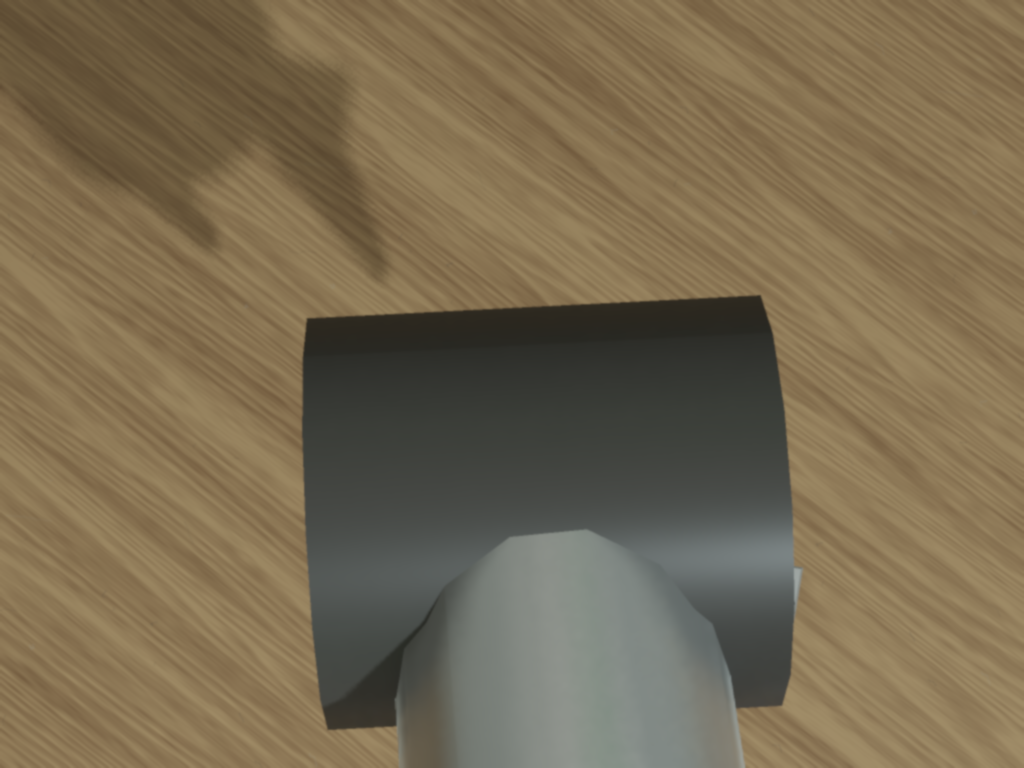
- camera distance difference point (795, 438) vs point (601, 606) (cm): 56.9
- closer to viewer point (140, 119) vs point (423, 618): point (423, 618)
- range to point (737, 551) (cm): 36.1
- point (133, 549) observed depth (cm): 91.1
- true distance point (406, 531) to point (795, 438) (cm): 57.5
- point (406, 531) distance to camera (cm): 35.9
